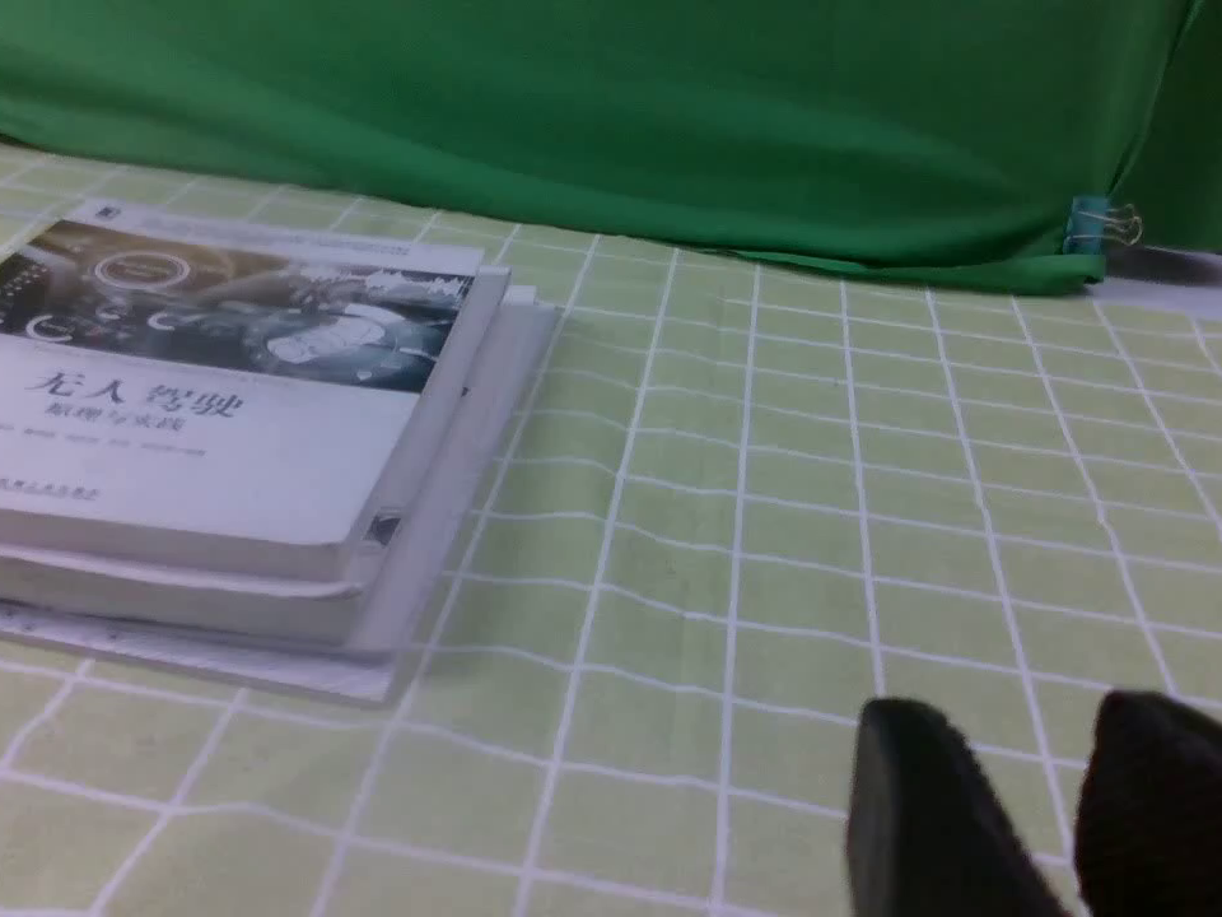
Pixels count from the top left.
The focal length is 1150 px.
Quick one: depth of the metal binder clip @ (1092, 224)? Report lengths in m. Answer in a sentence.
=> The metal binder clip @ (1092, 224) is at a depth of 0.617 meters.
